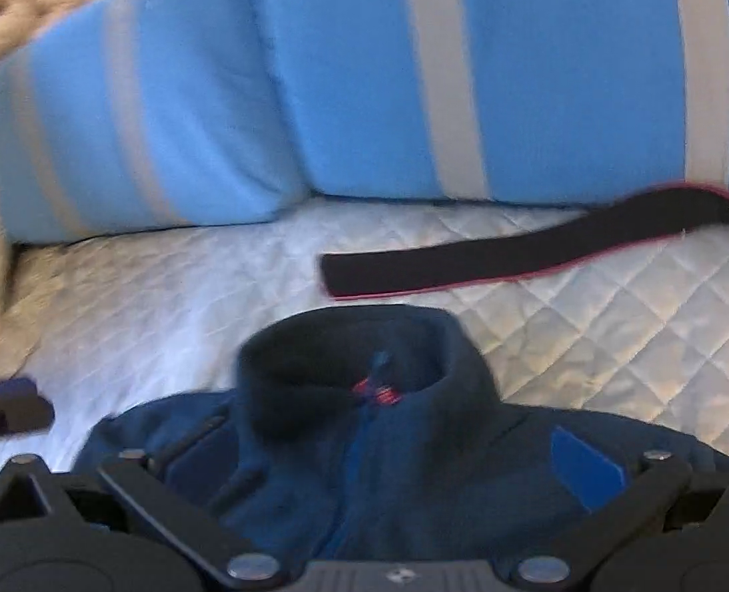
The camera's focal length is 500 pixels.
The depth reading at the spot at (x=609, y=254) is 35.6 cm.
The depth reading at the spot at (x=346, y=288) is 44.3 cm.
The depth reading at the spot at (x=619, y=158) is 34.3 cm.
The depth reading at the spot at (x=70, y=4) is 75.1 cm.
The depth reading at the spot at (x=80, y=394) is 46.1 cm.
